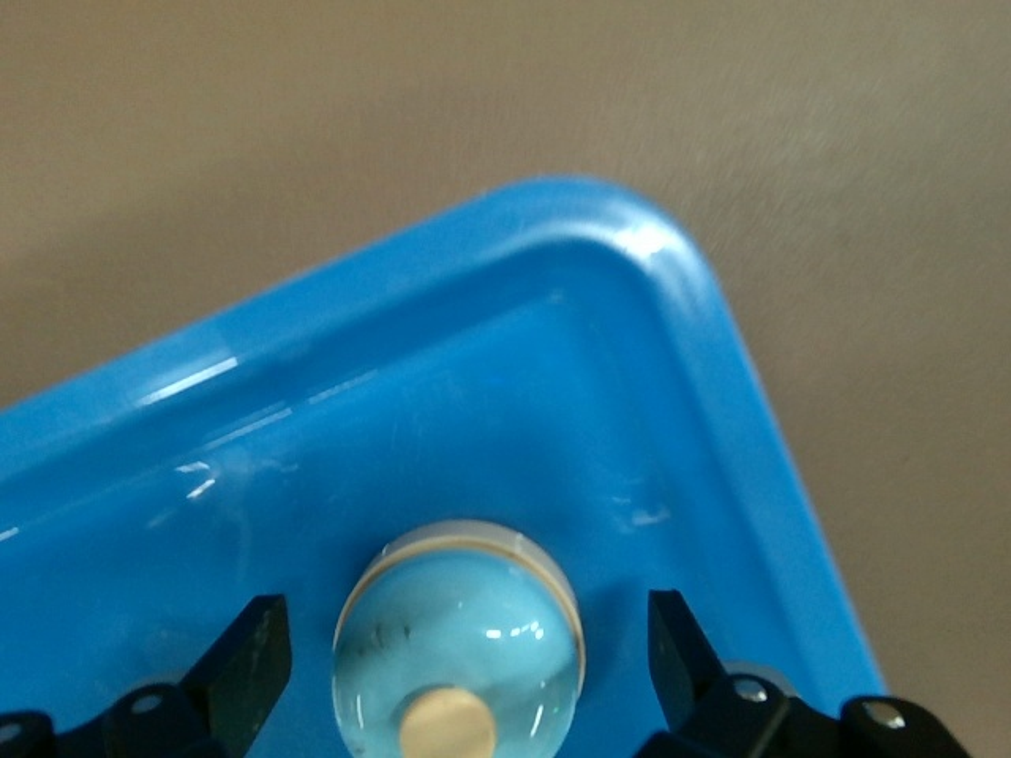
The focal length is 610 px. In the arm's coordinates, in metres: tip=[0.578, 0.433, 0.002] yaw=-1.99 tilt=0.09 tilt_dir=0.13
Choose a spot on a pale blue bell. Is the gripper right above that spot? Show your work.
Pale blue bell: pixel (460, 638)
Spot straight below the gripper: (468, 603)
Error right in the picture ≈ 0.003 m
Error up in the picture ≈ 0.007 m, ignoring height (the point only appears below the landing spot because of the viewpoint)
Picture right, in the arm's axes = (cos(yaw), sin(yaw)) = (cos(-1.99), sin(-1.99)) = (-0.407, -0.913)
Picture up, in the arm's axes = (-sin(yaw), cos(yaw)) = (0.913, -0.407)
Move = error right × picture right + error up × picture up = 0.003 × (-0.407, -0.913) + 0.007 × (0.913, -0.407) = (0.005, -0.006) m
New position = tip + move = (0.578, 0.433) + (0.005, -0.006) = (0.583, 0.427) m
Distance to move = √(0.005² + (-0.006)²) = 0.008 m
Lined up (within 0.02 m)? 0.008 < 0.02, so yes
